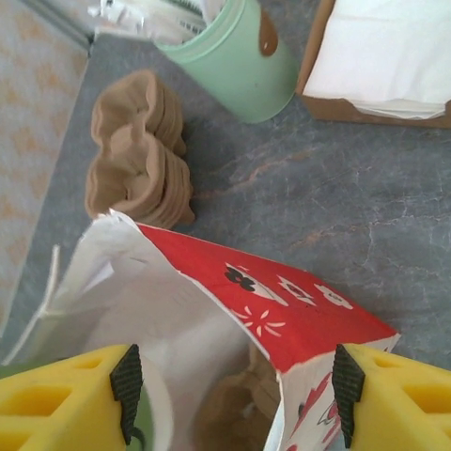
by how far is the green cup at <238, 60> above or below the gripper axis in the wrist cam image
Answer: up by 5.8 centimeters
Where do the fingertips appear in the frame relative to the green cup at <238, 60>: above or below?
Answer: below
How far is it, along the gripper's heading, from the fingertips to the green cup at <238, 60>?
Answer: about 34.1 centimeters
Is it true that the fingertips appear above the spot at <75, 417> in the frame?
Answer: yes
